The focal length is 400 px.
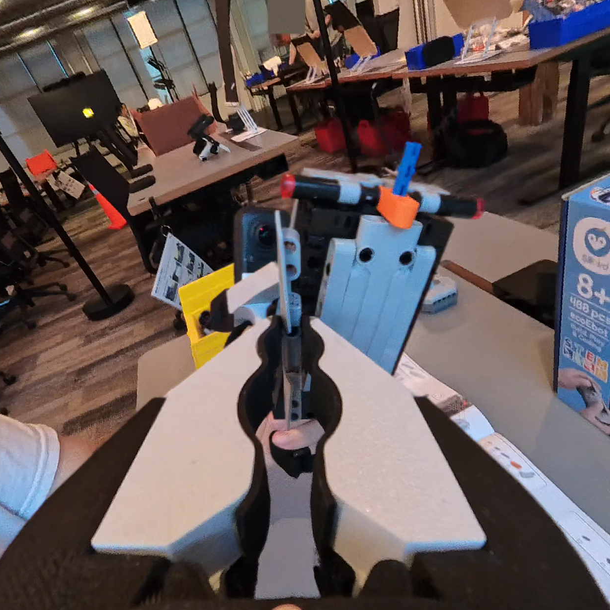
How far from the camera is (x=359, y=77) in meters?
3.278

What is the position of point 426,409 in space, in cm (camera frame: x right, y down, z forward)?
(2.8, 2.5, 9.0)

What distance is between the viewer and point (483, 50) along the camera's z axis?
2404 mm

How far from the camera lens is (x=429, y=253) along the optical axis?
0.506 ft

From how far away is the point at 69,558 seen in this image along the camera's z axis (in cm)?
5.6

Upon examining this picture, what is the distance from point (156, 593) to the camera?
54 mm

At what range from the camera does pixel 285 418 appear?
0.175m

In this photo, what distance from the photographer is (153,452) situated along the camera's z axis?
0.251ft

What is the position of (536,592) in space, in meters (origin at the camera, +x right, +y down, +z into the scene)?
(0.033, 0.042, 0.053)

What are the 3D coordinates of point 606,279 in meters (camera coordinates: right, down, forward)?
(0.228, -0.015, 0.314)

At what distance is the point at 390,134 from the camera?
12.988 ft

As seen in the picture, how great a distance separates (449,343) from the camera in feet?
1.811
